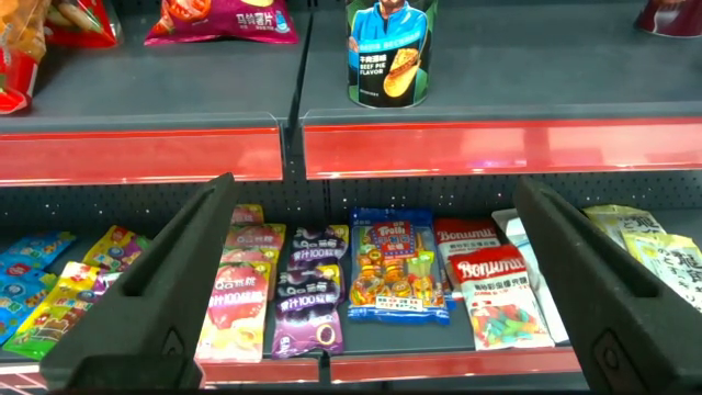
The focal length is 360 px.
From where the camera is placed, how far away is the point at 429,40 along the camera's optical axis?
0.819 feet

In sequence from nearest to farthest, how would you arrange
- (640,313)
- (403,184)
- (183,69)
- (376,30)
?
(640,313)
(376,30)
(183,69)
(403,184)

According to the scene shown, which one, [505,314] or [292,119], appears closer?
[292,119]

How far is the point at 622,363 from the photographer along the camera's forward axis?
0.076m

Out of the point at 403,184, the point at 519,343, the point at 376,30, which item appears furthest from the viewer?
the point at 403,184

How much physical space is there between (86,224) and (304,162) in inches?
28.08

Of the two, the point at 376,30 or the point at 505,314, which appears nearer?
the point at 376,30

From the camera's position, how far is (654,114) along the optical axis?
26.1cm

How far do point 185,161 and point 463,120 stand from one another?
20.5 cm

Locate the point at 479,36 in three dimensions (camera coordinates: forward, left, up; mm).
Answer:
(399, -143, 184)

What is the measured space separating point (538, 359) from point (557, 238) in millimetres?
567

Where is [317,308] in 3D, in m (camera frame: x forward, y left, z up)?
(0.573, 0.053, -0.170)

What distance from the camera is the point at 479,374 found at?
22.19 inches

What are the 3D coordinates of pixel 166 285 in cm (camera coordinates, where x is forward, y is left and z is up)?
(8.0, 4.1, -1.9)

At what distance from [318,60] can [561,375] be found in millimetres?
610

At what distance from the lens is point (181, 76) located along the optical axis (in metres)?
0.329

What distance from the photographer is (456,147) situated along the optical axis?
0.264m

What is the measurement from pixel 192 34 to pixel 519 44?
349 mm

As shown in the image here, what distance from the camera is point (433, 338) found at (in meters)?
0.553

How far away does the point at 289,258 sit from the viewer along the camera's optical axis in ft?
2.119

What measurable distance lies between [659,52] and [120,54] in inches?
21.80

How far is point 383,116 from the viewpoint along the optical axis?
26.0cm

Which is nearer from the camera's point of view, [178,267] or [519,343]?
[178,267]
